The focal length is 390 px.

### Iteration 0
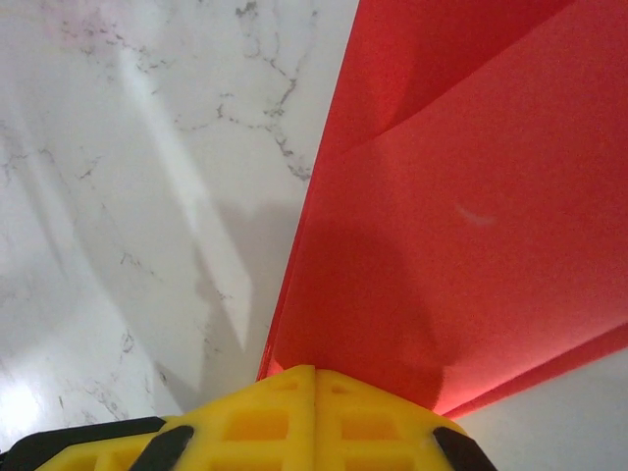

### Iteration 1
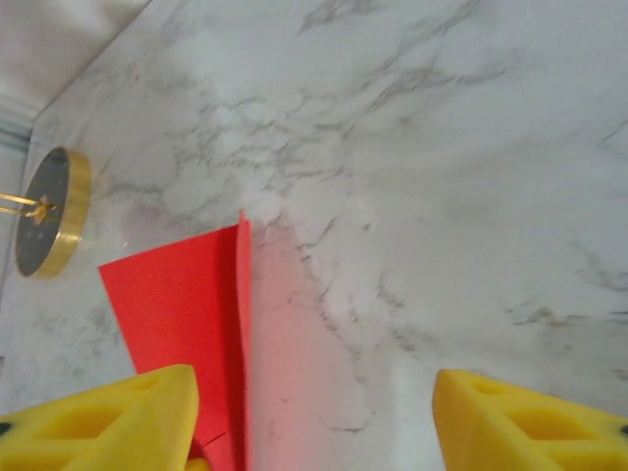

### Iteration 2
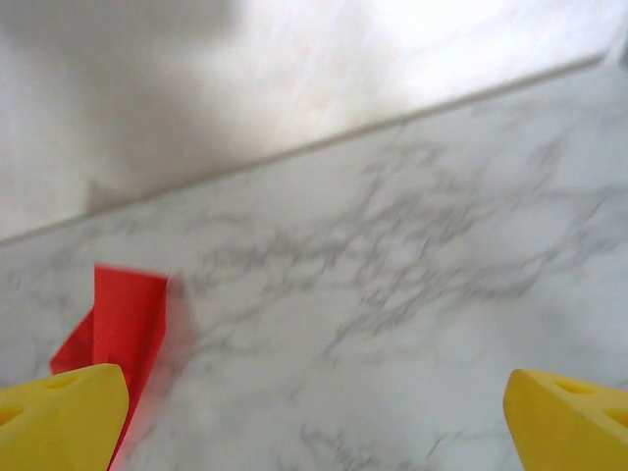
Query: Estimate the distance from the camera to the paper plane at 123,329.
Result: 34.7 centimetres
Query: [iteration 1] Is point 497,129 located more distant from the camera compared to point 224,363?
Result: no
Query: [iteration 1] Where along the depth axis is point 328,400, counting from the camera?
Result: 18.4 centimetres
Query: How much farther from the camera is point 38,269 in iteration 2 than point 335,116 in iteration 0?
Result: 41.7 centimetres
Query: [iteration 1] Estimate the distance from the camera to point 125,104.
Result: 40.2 centimetres
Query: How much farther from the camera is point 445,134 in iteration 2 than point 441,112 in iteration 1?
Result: 26.7 centimetres
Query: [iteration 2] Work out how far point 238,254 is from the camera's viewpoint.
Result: 41.0 centimetres
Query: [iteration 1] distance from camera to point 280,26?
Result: 26.5 centimetres
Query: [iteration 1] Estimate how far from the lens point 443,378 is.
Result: 8.8 centimetres
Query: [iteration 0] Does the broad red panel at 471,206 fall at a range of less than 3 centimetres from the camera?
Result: no
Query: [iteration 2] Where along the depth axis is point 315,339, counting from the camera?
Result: 32.2 centimetres
